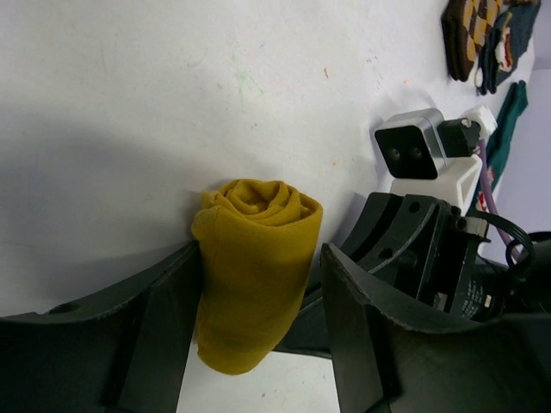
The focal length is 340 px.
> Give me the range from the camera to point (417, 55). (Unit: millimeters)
274 millimeters
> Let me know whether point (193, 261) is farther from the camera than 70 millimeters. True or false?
true
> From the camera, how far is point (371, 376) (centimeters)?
7.0 centimeters
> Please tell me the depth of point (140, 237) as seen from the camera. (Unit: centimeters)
13.1 centimeters
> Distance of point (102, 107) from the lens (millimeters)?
112 millimeters
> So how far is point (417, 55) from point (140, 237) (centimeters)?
26.1 centimeters
